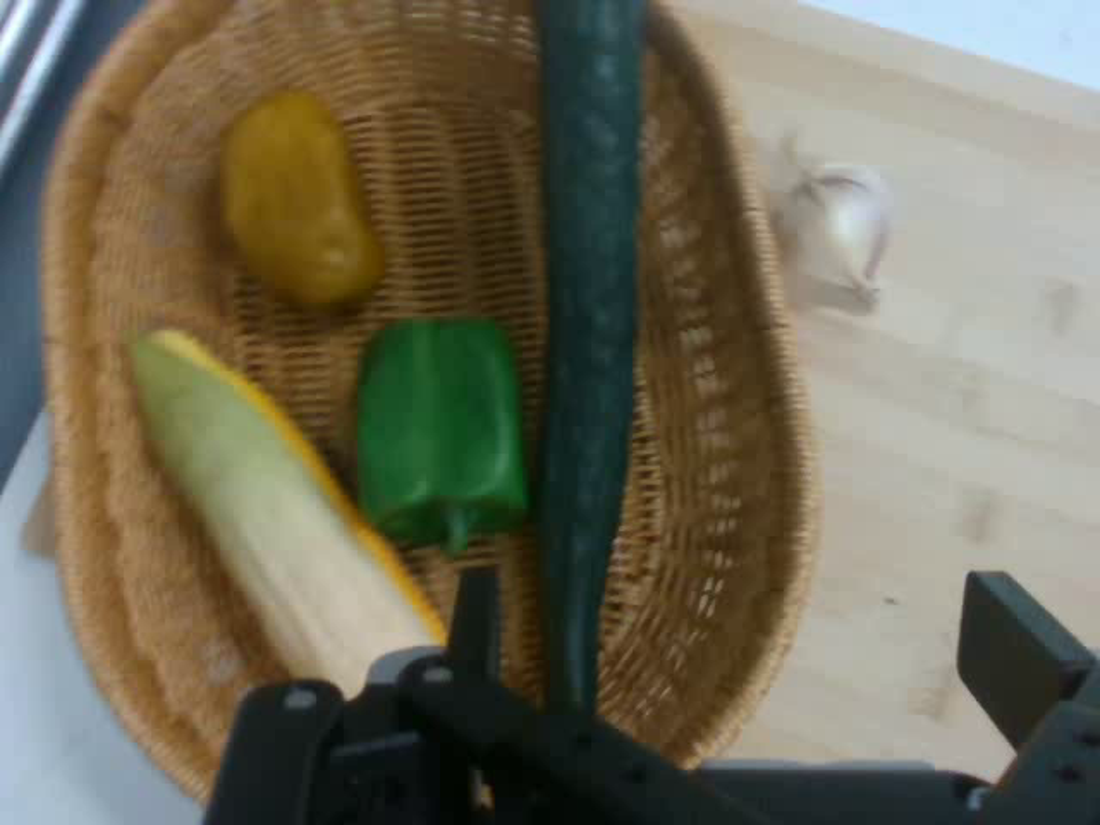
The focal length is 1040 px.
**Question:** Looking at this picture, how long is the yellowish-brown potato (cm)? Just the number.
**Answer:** 8.4

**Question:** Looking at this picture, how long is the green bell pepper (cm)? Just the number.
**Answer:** 8.9

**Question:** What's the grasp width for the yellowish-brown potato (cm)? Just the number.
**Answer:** 5.6

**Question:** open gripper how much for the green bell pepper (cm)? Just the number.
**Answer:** 5.9

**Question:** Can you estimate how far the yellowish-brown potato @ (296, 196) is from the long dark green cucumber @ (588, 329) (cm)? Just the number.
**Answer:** 13.3

